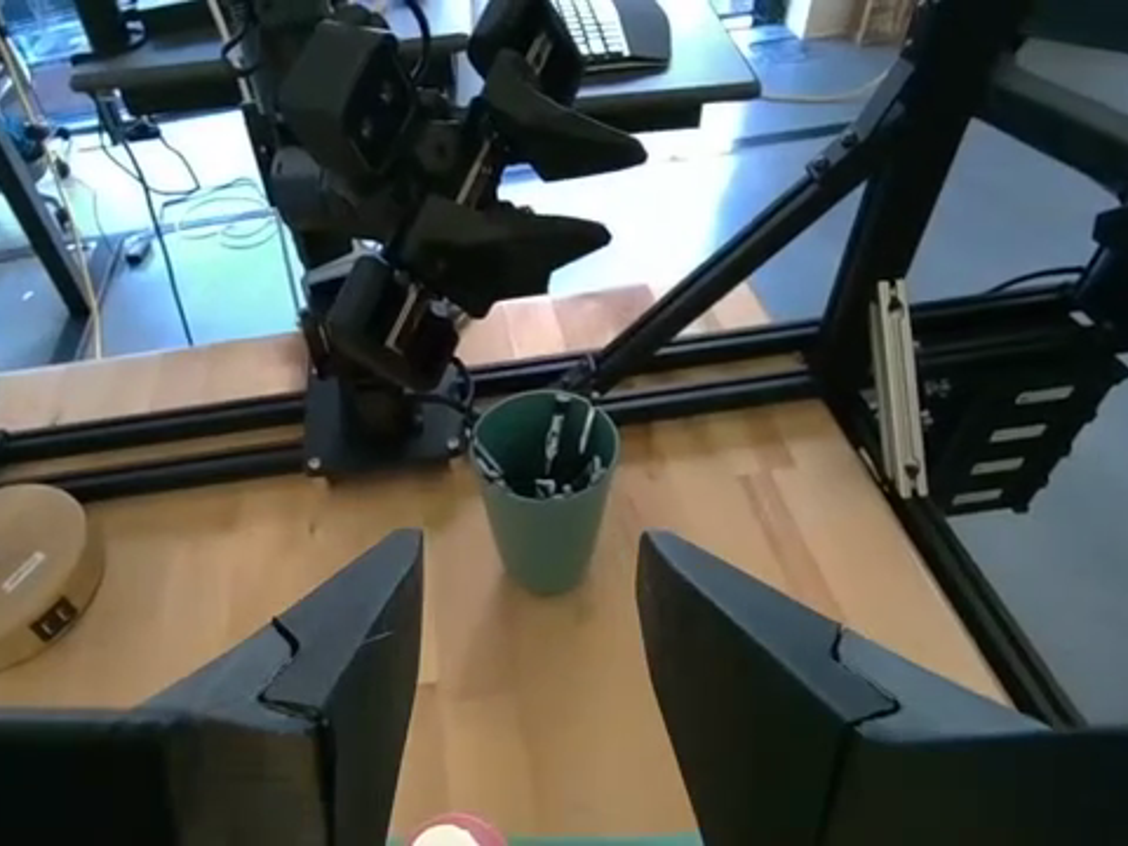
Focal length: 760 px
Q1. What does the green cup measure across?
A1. My estimate is 72 millimeters.

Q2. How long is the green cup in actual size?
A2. Somewhere around 134 millimeters.

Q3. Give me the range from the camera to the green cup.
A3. The depth is 441 millimeters.

